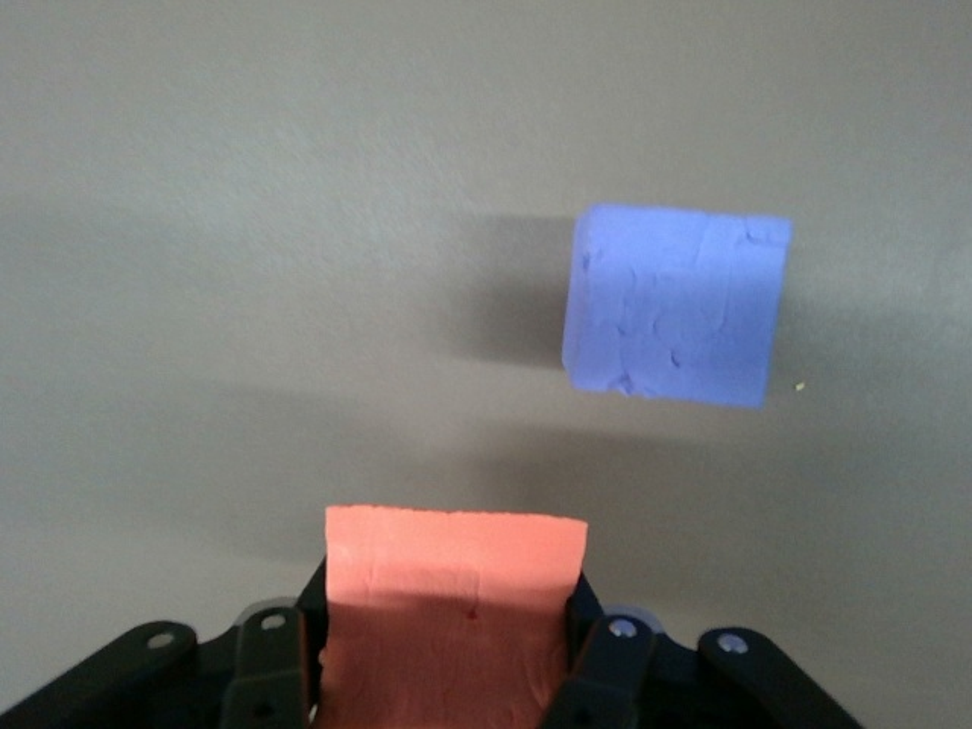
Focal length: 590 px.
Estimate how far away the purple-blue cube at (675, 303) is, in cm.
18.2
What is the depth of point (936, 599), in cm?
25.3
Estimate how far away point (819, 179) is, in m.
0.228
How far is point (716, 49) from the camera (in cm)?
22.3
